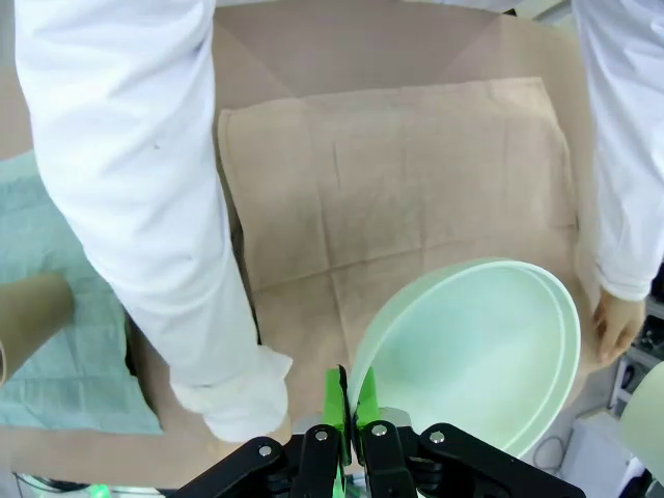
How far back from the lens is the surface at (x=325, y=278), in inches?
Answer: about 15.4 inches
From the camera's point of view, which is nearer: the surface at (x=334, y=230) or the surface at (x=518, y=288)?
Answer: the surface at (x=518, y=288)
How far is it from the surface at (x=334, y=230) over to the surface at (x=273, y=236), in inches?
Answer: about 2.5 inches
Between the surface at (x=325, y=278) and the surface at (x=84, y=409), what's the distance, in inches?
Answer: about 12.7 inches
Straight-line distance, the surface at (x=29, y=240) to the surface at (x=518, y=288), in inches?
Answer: about 17.0 inches
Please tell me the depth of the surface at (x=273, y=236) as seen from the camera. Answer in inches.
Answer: about 14.9 inches
